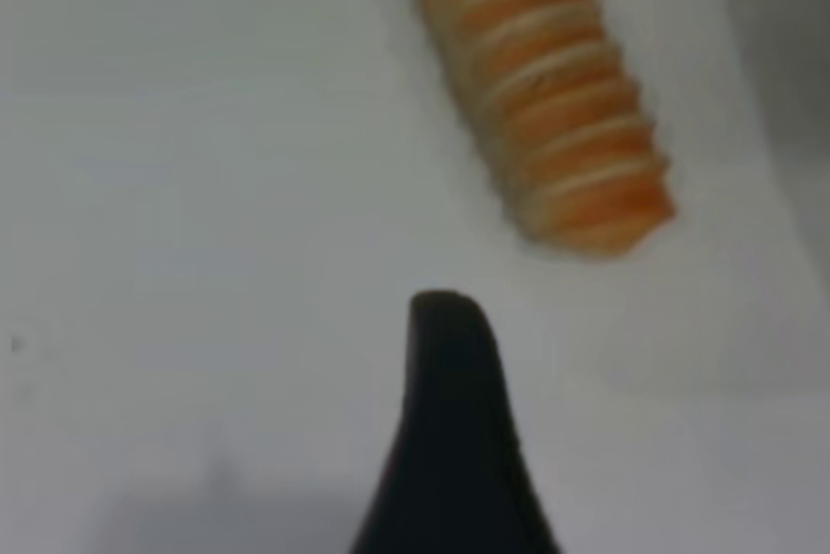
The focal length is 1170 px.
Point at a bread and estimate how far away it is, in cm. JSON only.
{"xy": [539, 83], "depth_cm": 44.1}
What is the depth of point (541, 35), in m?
0.447
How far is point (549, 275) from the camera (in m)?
0.457
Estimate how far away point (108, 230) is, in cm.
46.7
